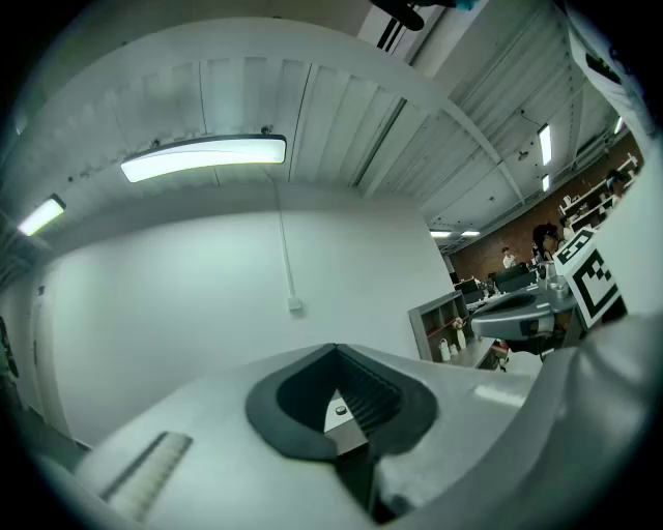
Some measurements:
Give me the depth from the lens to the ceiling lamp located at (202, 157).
I'd say 67.9 centimeters.
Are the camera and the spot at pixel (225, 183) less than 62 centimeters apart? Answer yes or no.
No
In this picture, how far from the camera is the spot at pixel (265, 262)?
Depth: 112.6 centimeters.
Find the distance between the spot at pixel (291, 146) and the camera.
The spot at pixel (291, 146) sits about 113.3 centimeters away.
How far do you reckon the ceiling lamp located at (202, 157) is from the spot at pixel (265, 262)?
approx 83.5 centimeters
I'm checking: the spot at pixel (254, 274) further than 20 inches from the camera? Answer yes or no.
Yes
